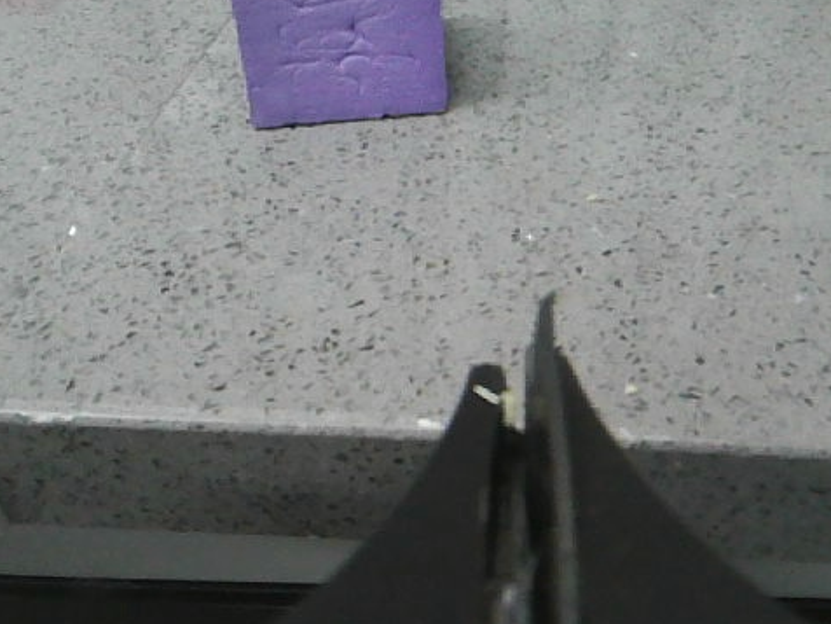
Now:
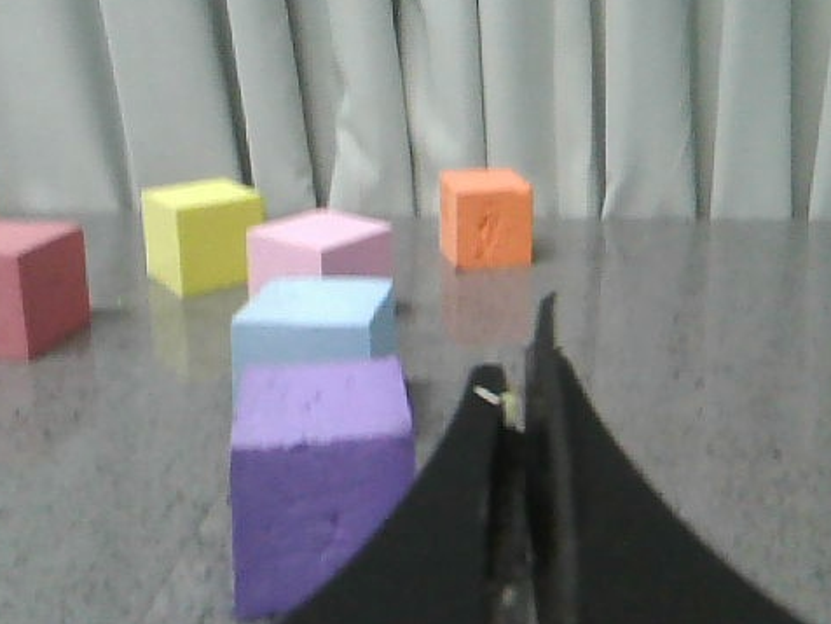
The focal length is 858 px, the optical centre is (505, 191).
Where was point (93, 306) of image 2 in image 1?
out of view
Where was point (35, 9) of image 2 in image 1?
out of view
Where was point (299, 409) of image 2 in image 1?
out of view
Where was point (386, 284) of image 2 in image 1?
out of view
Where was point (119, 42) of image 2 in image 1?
out of view
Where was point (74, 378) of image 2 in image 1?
out of view
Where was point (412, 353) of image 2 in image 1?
out of view
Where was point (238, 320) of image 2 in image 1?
out of view
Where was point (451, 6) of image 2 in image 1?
out of view
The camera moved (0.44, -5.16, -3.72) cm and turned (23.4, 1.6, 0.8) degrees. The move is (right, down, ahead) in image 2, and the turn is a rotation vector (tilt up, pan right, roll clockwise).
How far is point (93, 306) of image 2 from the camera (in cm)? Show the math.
In image 1: out of view, so can't triangulate
Depth by eye ≈ 55.7 cm
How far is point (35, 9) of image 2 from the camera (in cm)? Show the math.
In image 1: out of view, so can't triangulate
Depth by eye ≈ 76.4 cm
